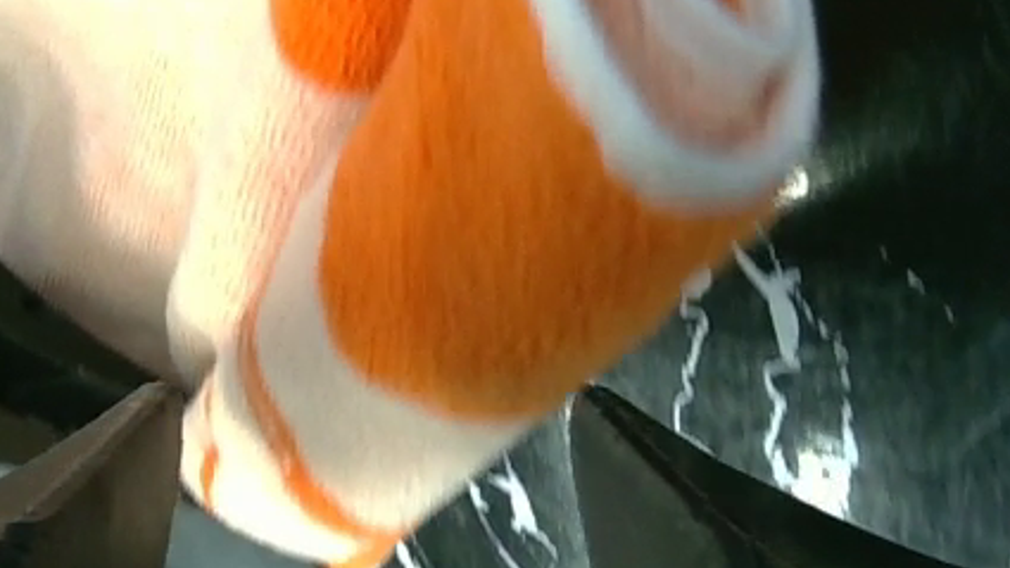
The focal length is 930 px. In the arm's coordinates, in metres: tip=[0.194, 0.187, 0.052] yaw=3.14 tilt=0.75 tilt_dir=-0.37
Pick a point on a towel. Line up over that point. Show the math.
Towel: pixel (357, 53)
Where the gripper would land: (521, 291)
Error right in the picture: about -0.004 m
Error up in the picture: about 0.058 m
Picture right, in the arm's axes = (cos(yaw), sin(yaw)) = (cos(3.14), sin(3.14)) = (-1.000, 0.002)
Picture up, in the arm's axes = (-sin(yaw), cos(yaw)) = (-0.002, -1.000)
Move = error right * picture right + error up * picture up = -0.004 * (-1.000, 0.002) + 0.058 * (-0.002, -1.000) = (0.004, -0.058) m
Goal = tip + move = (0.194, 0.187) + (0.004, -0.058) = (0.198, 0.129) m
Distance to move = sqrt(0.004^2 + (-0.058)^2) = 0.058 m
Lined up before moving (within 0.02 m)? 0.058 >= 0.02, so no
